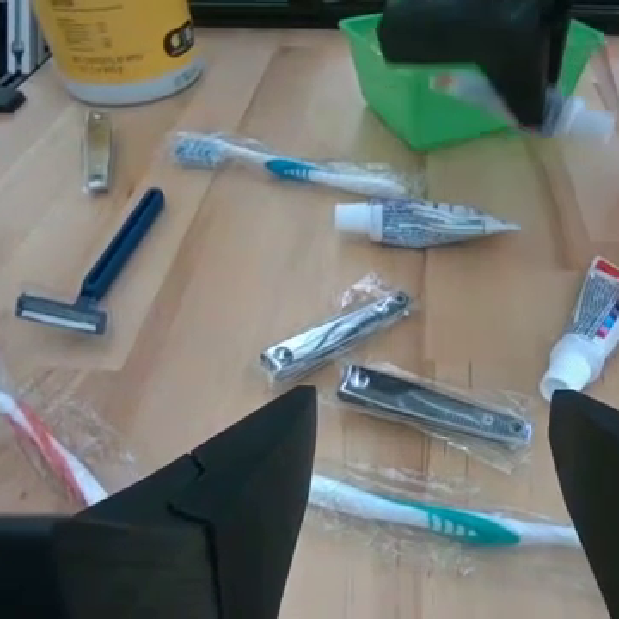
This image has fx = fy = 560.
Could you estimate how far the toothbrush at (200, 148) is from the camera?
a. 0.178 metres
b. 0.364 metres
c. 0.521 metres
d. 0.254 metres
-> b. 0.364 metres
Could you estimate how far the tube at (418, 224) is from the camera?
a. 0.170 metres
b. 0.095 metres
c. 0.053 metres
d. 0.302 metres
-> d. 0.302 metres
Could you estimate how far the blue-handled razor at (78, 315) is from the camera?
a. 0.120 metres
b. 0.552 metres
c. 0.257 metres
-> c. 0.257 metres
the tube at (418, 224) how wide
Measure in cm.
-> 2.4 centimetres
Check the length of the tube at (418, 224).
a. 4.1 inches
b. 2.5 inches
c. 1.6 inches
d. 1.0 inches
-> a. 4.1 inches
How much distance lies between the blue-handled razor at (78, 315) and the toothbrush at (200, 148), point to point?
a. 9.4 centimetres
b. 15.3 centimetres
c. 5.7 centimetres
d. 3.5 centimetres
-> b. 15.3 centimetres
